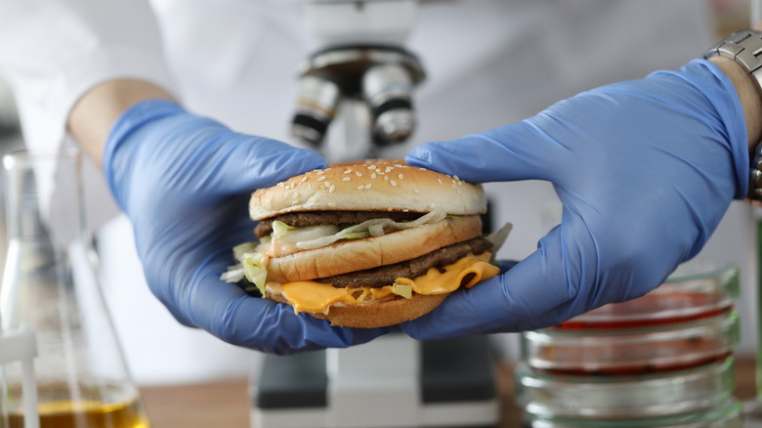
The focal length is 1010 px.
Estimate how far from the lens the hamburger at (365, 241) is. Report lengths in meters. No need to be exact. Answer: 0.41 m
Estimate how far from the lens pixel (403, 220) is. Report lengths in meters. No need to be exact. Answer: 0.43 m
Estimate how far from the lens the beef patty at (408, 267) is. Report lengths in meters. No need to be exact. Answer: 0.42 m
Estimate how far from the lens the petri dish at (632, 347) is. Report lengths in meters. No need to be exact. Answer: 0.48 m
